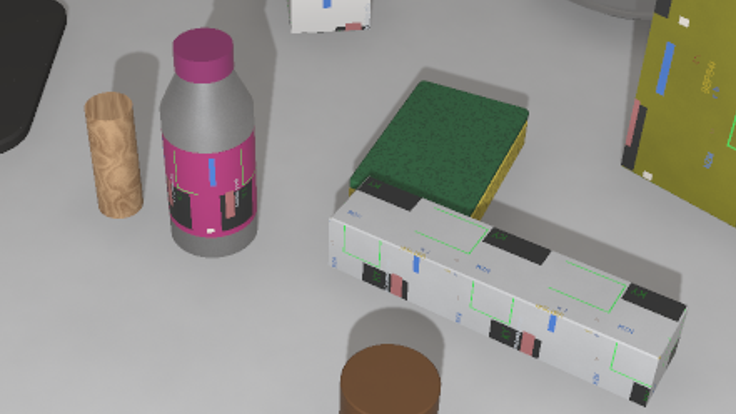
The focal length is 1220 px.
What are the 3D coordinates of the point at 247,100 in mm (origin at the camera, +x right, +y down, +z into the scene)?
(-61, -54, 612)

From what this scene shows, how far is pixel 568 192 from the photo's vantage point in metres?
0.706

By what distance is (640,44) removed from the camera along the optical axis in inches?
32.42

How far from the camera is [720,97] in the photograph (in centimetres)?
65.2

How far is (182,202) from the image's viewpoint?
634 mm

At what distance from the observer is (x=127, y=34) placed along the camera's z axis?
2.674 ft

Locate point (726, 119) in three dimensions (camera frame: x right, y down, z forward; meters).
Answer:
(0.189, -0.047, 0.656)

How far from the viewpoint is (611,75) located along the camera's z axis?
795mm

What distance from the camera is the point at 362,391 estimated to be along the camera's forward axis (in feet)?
1.779

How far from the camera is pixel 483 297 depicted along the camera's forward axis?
604 mm

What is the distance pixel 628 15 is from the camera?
814 millimetres

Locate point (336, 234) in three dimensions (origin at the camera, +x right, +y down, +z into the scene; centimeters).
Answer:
(-1.7, 1.4, 63.5)
